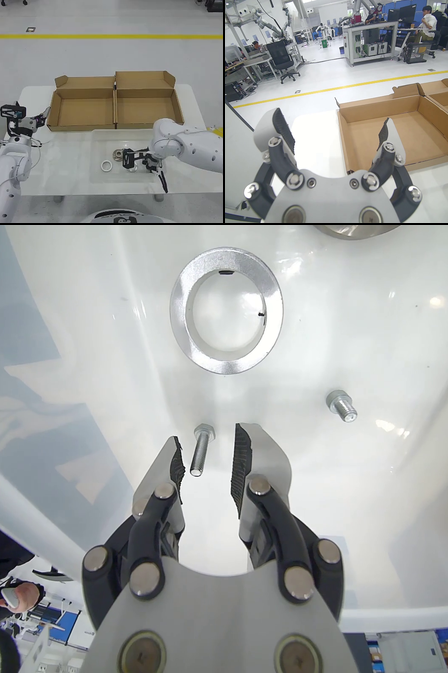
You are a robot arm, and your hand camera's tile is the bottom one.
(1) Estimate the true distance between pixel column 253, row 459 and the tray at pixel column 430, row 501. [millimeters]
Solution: Roughly 194 mm.
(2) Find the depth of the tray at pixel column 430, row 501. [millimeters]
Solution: Roughly 172 mm.
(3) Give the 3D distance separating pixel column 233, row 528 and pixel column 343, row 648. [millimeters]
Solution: Roughly 198 mm.
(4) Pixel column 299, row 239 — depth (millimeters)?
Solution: Roughly 74 mm.
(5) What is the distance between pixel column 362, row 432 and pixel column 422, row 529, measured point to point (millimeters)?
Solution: Roughly 159 mm.
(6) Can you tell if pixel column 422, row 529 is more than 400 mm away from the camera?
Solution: No.
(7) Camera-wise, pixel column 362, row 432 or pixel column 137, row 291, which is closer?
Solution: Pixel column 137, row 291.
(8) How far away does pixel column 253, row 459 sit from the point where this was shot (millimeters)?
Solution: Roughly 98 mm.
